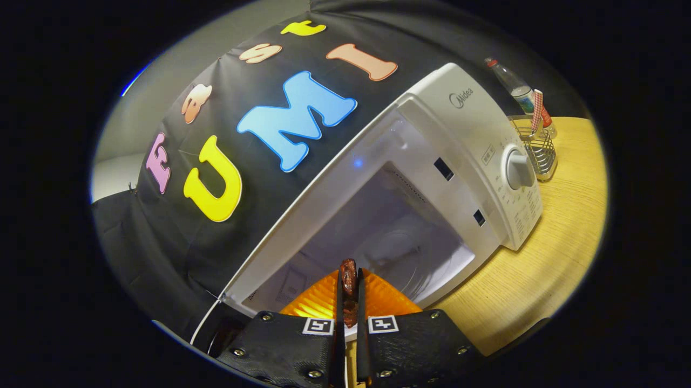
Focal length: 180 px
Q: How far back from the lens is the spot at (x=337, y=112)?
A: 51 cm
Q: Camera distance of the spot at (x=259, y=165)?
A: 52 cm
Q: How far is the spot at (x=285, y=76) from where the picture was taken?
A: 46 cm
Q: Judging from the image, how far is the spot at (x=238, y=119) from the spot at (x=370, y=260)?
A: 66 cm
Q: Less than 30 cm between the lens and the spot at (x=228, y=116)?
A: nope
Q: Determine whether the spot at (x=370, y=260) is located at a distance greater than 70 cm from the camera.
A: nope
